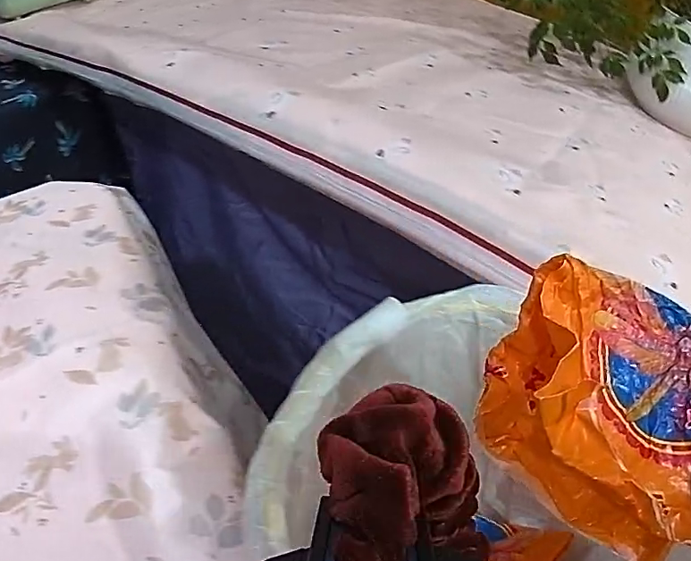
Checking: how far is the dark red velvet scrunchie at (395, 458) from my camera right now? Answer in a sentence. The distance between the camera and the dark red velvet scrunchie at (395, 458) comes out to 0.107 m.
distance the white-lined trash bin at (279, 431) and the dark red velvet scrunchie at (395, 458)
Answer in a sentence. In the real scene, the white-lined trash bin at (279, 431) and the dark red velvet scrunchie at (395, 458) are separated by 0.139 m, point to point.
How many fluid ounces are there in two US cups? There are 16 US fluid ounces in two US cups.
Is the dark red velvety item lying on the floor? No, it is held by the gripper above the lined bin.
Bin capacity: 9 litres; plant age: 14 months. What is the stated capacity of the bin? The stated capacity of the bin is 9 litres.
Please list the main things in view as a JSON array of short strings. ["dark red scrunchie", "bin with a whitish liner", "crumpled wrapper", "leaf-print fabric", "pale patterned surface with a dark red edge", "dark blue fabric", "green plant", "white pot", "black gripper"]
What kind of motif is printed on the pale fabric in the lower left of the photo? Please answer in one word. Leaves
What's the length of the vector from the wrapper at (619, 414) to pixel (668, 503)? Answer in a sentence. In the real scene, the wrapper at (619, 414) and pixel (668, 503) are separated by 0.034 m, point to point.
